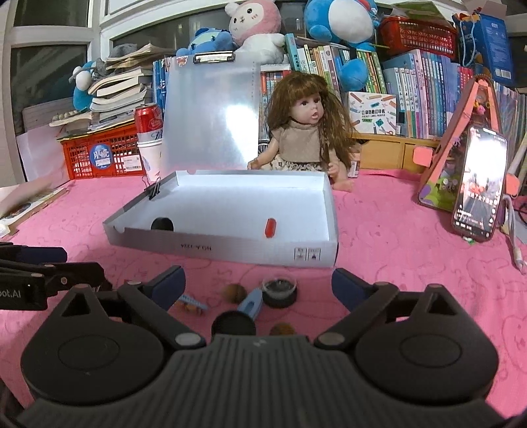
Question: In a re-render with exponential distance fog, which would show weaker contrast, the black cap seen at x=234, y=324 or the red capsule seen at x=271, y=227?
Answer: the red capsule

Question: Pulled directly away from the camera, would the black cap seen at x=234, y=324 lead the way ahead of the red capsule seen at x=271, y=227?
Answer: no

